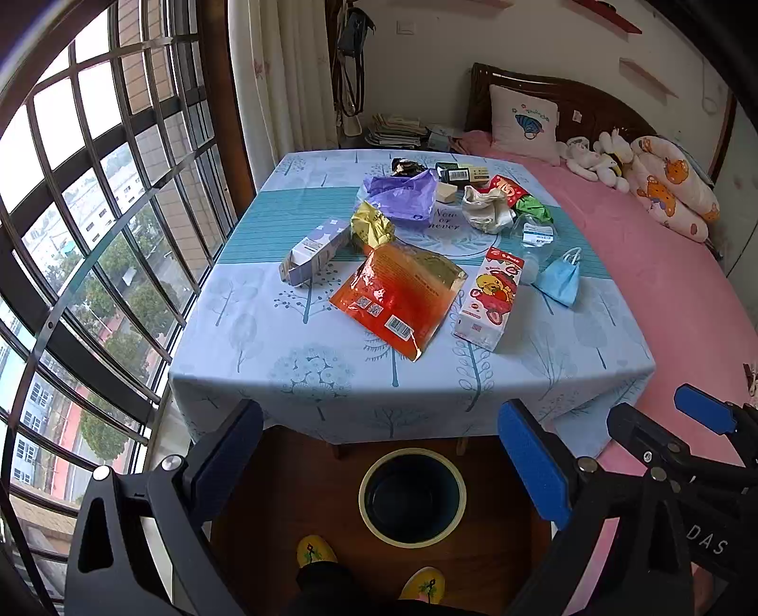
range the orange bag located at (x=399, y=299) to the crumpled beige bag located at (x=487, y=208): 24.3 centimeters.
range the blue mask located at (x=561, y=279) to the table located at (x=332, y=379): 33.3 centimeters.
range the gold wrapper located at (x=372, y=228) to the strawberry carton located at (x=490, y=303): 17.9 centimeters.
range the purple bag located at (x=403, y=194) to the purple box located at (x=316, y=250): 17.6 centimeters.
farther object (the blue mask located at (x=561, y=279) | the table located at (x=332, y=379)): The blue mask.
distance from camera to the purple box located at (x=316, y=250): 35.2 centimeters.
